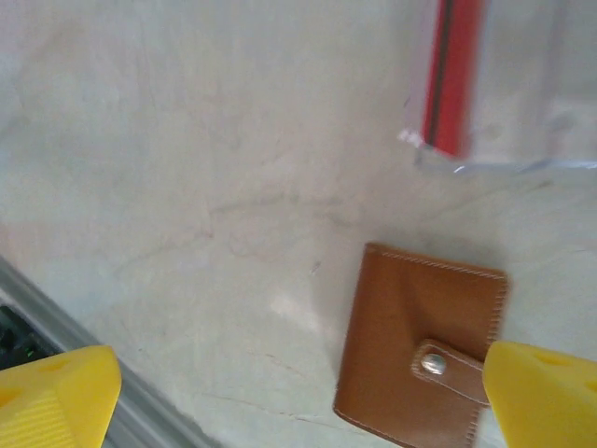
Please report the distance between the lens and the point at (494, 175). About 188 mm.
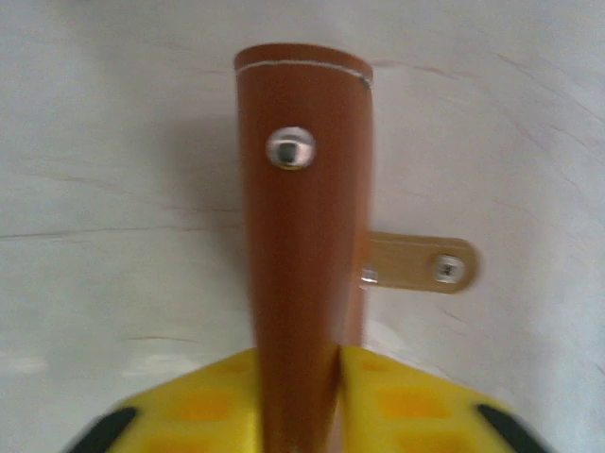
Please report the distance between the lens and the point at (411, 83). About 139 mm.
